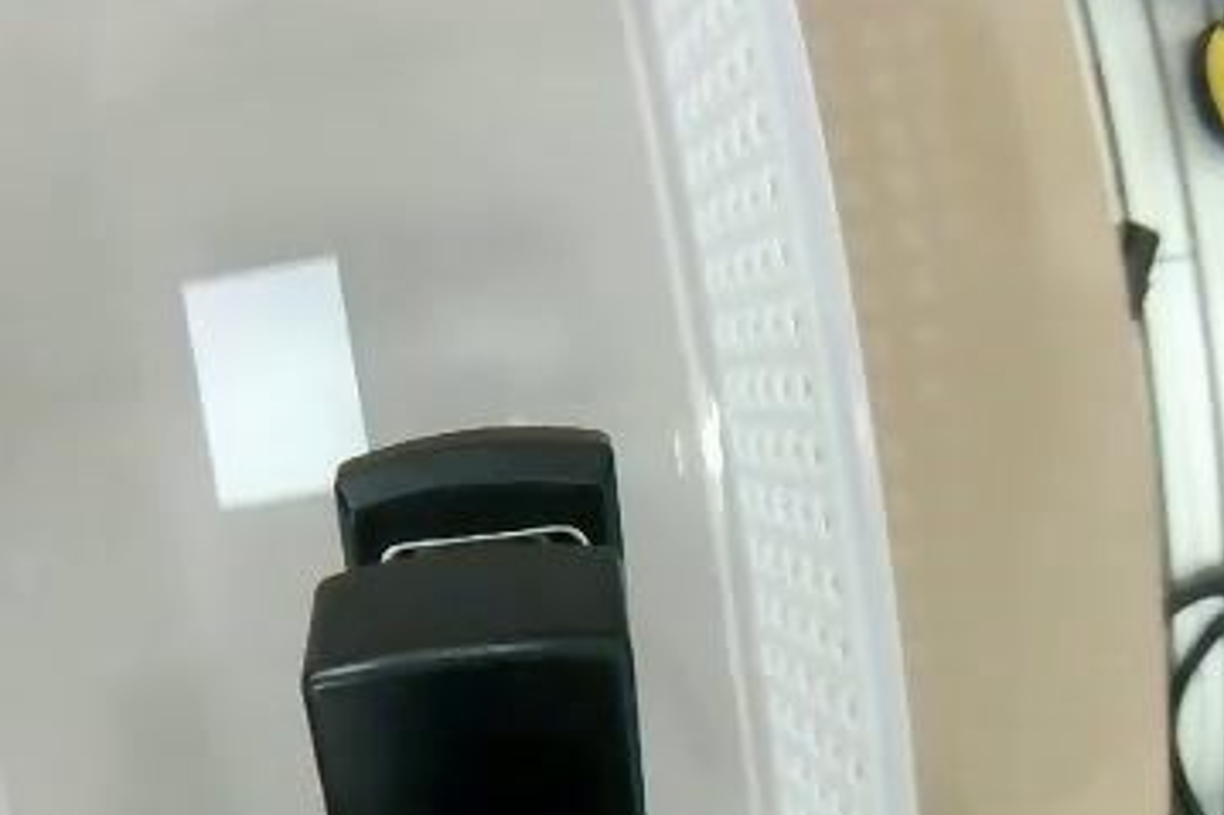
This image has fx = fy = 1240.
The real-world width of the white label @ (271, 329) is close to 3 cm.
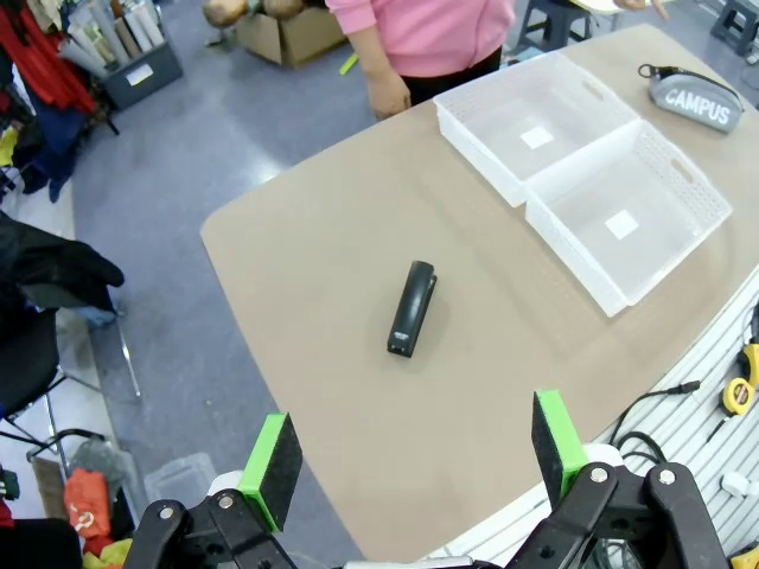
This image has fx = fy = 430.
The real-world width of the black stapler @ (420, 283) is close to 4 cm.
